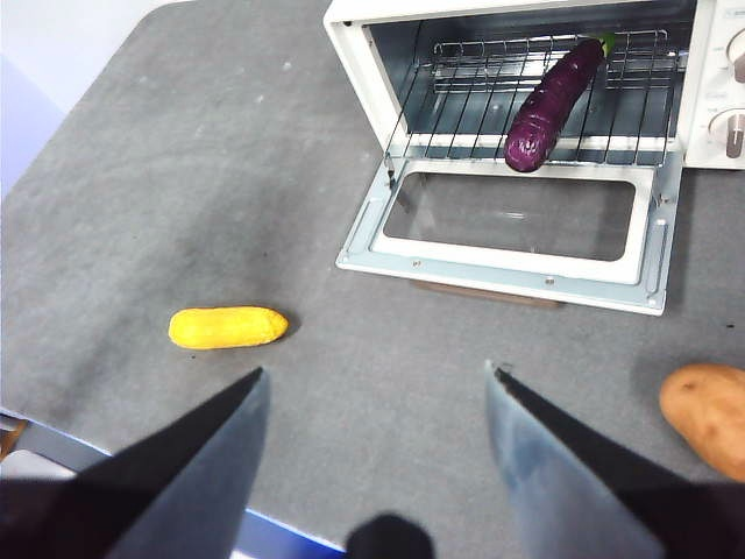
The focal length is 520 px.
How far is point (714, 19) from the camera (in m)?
0.341
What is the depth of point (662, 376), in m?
0.413
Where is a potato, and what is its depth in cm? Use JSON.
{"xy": [707, 415], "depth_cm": 34.7}
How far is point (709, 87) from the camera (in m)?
0.389
